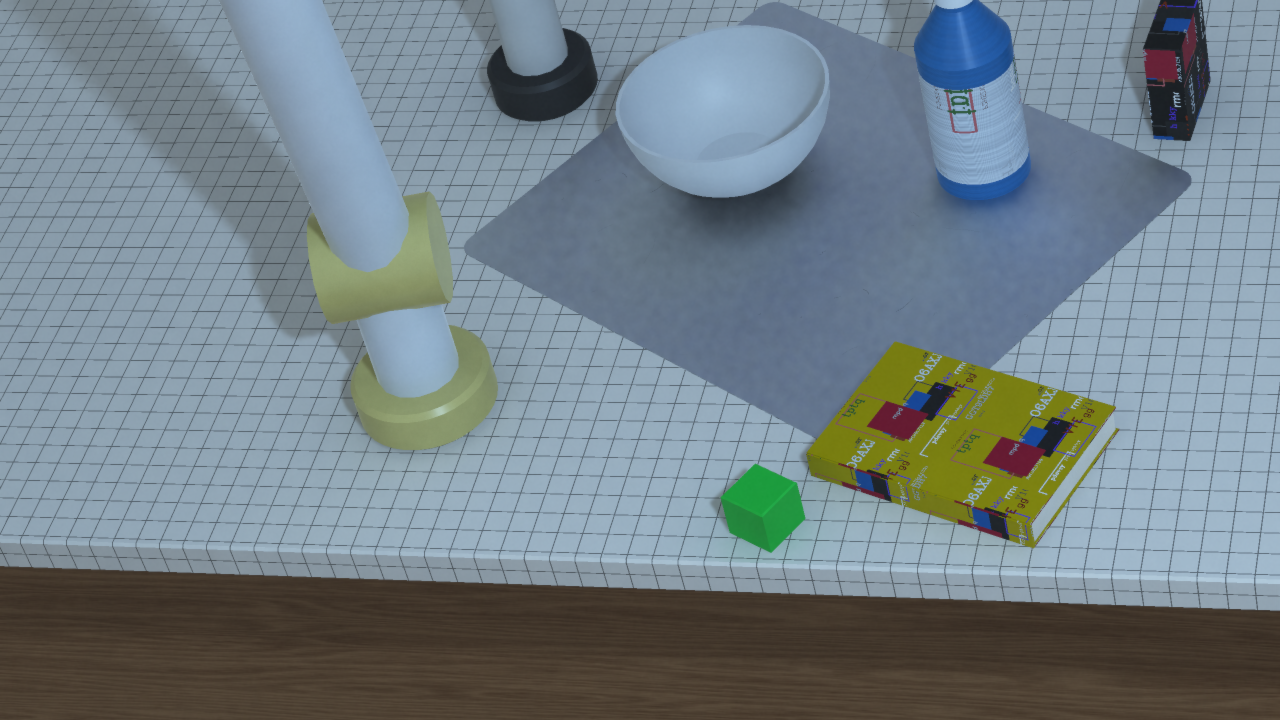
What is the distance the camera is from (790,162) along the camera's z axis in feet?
7.848

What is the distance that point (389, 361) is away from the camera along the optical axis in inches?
89.58

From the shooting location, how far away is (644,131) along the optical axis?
8.092 feet

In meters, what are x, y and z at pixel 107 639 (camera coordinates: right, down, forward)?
(-0.514, 0.270, 3.141)

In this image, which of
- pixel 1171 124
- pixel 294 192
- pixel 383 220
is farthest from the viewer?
pixel 294 192

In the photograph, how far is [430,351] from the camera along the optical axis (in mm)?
2276

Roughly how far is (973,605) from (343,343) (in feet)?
2.573

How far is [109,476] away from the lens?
7.722ft

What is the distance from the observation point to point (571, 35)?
257.5 cm

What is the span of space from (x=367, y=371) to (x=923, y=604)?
0.807 metres

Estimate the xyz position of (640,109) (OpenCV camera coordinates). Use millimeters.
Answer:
(0, -190, 2470)

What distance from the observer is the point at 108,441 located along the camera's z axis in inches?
93.79

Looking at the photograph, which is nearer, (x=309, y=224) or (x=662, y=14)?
(x=309, y=224)

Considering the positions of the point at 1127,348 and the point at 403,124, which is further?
the point at 403,124

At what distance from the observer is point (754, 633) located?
9.762 ft

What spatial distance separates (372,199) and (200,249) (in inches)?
15.96

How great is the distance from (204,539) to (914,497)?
506 millimetres
